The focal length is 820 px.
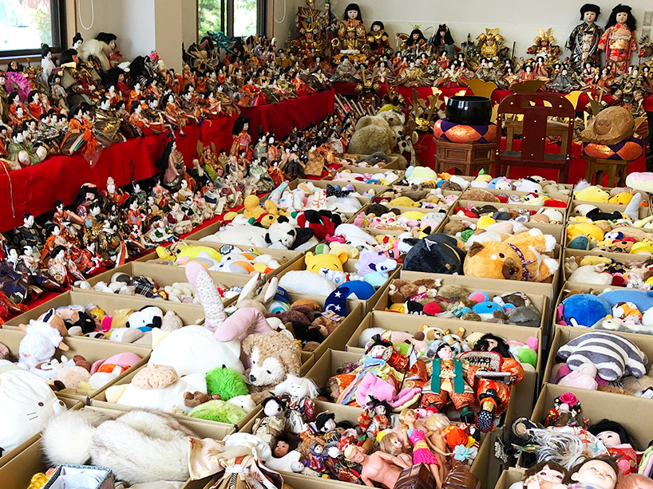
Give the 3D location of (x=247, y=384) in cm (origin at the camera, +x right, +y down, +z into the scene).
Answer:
(-26, 46, 265)

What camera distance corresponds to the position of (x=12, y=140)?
399 centimetres

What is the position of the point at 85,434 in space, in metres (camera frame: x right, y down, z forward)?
(-0.67, 0.53, 2.22)

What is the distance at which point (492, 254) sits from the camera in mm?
3717

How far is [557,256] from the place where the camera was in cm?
410

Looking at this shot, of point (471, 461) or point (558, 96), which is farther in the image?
point (558, 96)

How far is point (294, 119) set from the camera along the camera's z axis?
6.98 m

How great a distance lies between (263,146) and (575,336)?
3.48 meters

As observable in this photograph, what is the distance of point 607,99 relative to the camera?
7786mm

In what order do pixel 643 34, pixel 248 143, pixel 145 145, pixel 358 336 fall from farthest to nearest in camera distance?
1. pixel 643 34
2. pixel 248 143
3. pixel 145 145
4. pixel 358 336

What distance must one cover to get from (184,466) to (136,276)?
5.54 ft

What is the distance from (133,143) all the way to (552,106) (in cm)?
310

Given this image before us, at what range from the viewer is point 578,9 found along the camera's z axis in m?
8.97

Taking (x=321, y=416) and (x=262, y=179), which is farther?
(x=262, y=179)

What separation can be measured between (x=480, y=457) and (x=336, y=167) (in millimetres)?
4039

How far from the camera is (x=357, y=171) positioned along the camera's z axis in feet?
19.4

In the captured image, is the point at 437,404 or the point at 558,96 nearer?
the point at 437,404

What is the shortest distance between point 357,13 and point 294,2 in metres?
0.86

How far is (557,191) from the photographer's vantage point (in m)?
5.49

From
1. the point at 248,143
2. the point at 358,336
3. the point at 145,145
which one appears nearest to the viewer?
the point at 358,336

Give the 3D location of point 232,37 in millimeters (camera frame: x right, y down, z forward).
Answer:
(-851, -1857, 7553)

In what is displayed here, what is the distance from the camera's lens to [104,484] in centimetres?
205

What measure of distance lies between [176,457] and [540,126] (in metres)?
4.75
